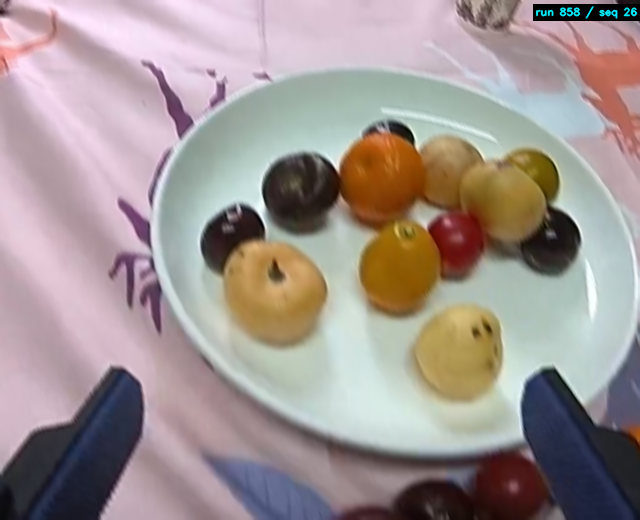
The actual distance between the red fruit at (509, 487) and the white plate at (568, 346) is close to 92 mm.
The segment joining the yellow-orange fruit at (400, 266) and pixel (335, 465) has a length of 94 mm.
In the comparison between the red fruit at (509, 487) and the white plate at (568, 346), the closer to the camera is the red fruit.
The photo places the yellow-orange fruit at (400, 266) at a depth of 254 mm.
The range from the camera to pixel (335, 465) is 223 mm.
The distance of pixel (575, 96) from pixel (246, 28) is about 281 mm.
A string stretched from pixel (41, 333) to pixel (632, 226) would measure 354 mm.
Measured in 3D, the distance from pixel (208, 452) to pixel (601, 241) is 236 mm.
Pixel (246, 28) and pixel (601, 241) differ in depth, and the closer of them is pixel (601, 241).
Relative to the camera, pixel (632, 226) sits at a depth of 327 mm.
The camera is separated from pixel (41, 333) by 246 mm.
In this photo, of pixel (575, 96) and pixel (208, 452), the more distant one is pixel (575, 96).
